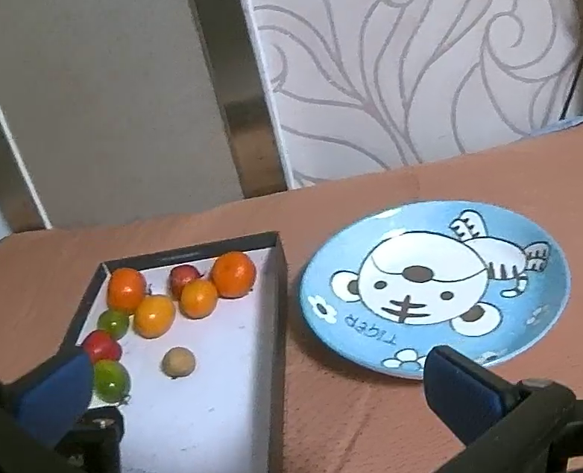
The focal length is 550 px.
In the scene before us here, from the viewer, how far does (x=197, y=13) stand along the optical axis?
571 mm

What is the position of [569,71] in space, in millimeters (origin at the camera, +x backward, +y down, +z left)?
(-672, -222, -387)

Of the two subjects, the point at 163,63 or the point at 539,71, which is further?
the point at 539,71

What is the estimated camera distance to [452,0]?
24.60 inches

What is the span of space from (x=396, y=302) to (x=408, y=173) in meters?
0.23

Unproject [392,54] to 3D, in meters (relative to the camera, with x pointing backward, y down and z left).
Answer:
(-0.662, -0.228, -0.129)

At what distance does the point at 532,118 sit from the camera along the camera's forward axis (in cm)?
71.0

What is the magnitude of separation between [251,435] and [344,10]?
0.50m

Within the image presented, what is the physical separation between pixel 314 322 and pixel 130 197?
0.40 metres

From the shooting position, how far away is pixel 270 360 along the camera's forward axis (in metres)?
0.41

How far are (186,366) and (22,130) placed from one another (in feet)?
1.41

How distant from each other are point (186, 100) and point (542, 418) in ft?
2.00

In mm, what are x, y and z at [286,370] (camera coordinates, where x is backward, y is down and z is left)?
(-400, 98, 3)

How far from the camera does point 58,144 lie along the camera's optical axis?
0.66 m

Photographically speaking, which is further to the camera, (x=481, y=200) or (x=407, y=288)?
(x=481, y=200)

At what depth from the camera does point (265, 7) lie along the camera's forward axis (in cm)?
62.8

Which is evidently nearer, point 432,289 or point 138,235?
point 432,289

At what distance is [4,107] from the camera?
62.6 cm

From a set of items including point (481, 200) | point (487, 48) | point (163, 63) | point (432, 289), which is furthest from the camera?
point (487, 48)

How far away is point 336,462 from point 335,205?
0.32 m

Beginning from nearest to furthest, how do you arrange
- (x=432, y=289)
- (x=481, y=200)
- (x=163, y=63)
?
(x=432, y=289) < (x=481, y=200) < (x=163, y=63)

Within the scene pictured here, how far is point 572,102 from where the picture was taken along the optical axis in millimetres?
684

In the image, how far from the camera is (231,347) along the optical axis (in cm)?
43.2
